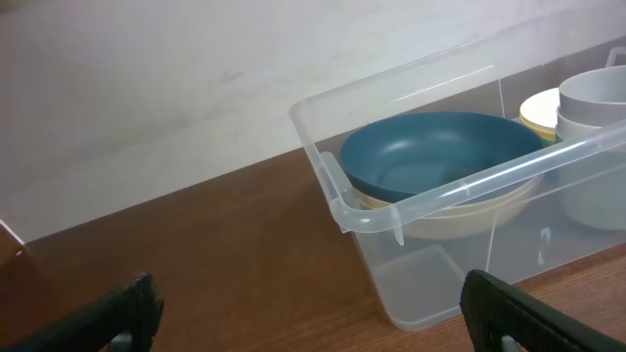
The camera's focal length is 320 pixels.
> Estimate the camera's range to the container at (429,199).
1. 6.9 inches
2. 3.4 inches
1.
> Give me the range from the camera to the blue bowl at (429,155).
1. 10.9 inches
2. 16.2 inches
2.
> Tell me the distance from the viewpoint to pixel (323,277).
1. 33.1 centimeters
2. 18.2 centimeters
1.
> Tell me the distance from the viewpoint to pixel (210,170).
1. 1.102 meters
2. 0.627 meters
2.
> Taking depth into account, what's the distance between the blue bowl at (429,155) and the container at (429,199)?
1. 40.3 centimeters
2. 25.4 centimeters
2.
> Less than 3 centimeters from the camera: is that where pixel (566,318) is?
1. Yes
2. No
2.
